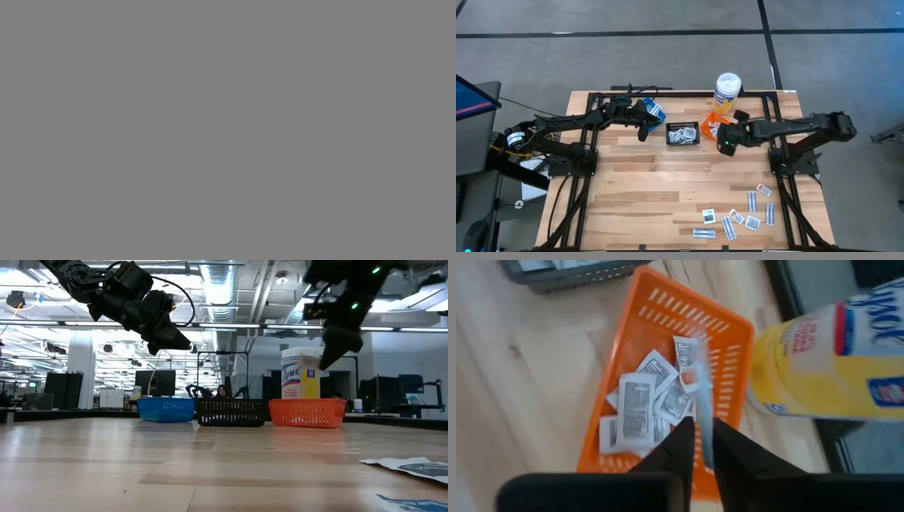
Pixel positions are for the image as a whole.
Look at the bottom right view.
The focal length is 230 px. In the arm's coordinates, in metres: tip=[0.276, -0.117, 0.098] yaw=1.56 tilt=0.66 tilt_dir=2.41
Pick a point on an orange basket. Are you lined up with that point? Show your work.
Orange basket: pixel (725, 330)
Where the gripper would land if lowered vertically: (642, 420)
Gap right in the image ≈ 0.059 m
Gap up in the image ≈ 0.076 m
Image right, in the arm's axes = (cos(yaw), sin(yaw)) = (cos(1.56), sin(1.56)) = (0.011, 1.000)
Image up, in the arm's axes = (-sin(yaw), cos(yaw)) = (-1.000, 0.011)
Move = gap right · image right + gap up · image up = 0.059 · (0.011, 1.000) + 0.076 · (-1.000, 0.011) = (-0.075, 0.060) m
New position = tip + move = (0.276, -0.117) + (-0.075, 0.060) = (0.201, -0.057) m
Distance to move = √((-0.075)² + 0.060²) = 0.096 m
Lined up (within 0.02 m)? 0.096 ≥ 0.02, so no
